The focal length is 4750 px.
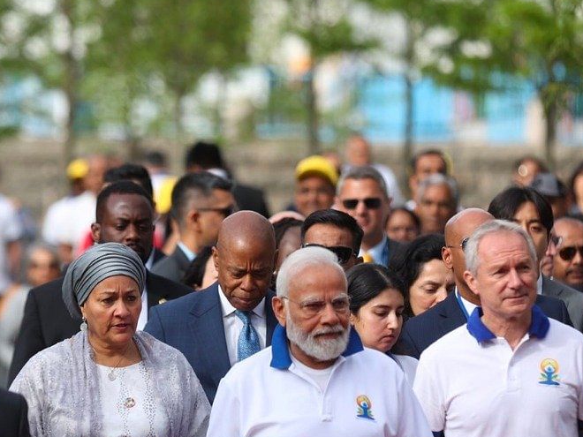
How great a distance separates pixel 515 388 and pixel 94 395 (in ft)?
4.80

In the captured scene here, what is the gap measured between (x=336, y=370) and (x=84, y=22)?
133 ft

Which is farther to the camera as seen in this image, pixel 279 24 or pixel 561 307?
pixel 279 24

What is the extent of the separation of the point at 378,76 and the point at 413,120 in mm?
7534

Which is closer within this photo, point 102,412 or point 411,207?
point 102,412

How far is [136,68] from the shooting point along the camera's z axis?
55327 millimetres

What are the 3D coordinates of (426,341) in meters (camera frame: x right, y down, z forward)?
(0.52, 0.48, 18.50)

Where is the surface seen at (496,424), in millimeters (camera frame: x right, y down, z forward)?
(710, 712, 16436)

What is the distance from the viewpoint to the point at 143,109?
6010cm

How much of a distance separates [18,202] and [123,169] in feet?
121

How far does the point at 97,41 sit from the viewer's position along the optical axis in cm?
5570

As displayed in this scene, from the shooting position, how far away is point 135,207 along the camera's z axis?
2034 centimetres

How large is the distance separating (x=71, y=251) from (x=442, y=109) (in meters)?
30.1

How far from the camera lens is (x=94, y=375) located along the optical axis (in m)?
16.3

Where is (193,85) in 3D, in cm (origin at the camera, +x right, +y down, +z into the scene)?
(-115, -157, 5611)

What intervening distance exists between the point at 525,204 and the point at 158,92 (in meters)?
36.3

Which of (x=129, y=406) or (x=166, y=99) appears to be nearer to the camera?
(x=129, y=406)

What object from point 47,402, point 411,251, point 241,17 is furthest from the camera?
point 241,17

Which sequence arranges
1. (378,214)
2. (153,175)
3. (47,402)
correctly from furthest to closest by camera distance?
(153,175) > (378,214) > (47,402)

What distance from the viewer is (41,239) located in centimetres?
5045

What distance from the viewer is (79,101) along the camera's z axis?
63.4 m

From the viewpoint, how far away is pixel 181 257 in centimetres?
2396

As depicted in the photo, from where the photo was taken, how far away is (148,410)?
16240 millimetres
